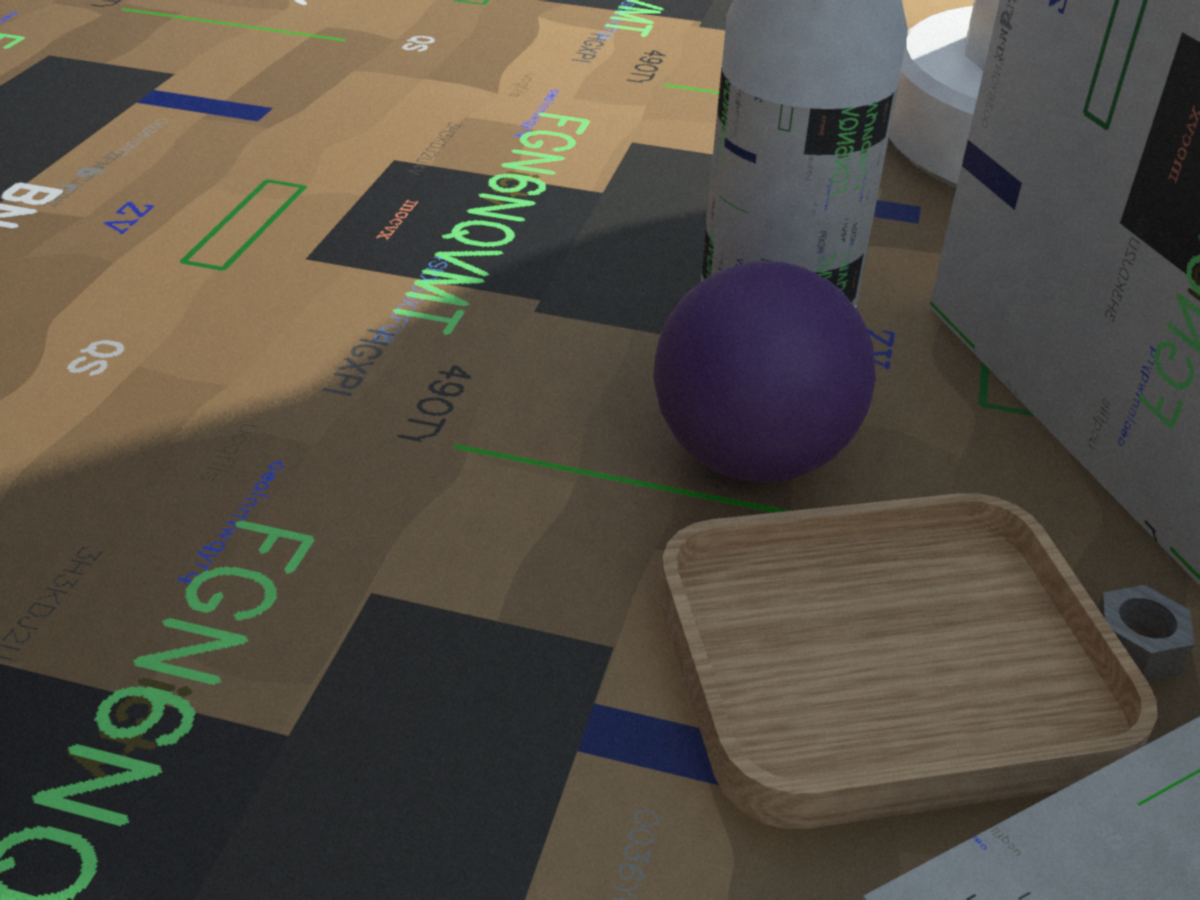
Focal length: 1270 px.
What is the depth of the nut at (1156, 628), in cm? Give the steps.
Physical size: about 2.1 cm
Edges: (1129, 588), (1182, 667)
Size in pixels = sqrt((1182 - 1129)^2 + (667 - 588)^2) = 95 px
Depth = focal length * physical size / size in pixels = 1270 * 2.1 / 95 = 28.1 cm
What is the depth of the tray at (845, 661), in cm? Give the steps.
Physical size: about 9.7 cm
Edges: (686, 685), (1106, 622)
Size in pixels = sqrt((1106 - 686)^2 + (685 - 622)^2) = 425 px
Depth = focal length * physical size / size in pixels = 1270 * 9.7 / 425 = 29.0 cm
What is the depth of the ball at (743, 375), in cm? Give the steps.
Physical size: about 5.4 cm
Edges: (657, 395), (872, 347)
Size in pixels = sqrt((872 - 657)^2 + (395 - 347)^2) = 220 px
Depth = focal length * physical size / size in pixels = 1270 * 5.4 / 220 = 31.2 cm
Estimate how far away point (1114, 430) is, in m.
0.333
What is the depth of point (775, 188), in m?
0.343
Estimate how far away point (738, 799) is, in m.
0.257
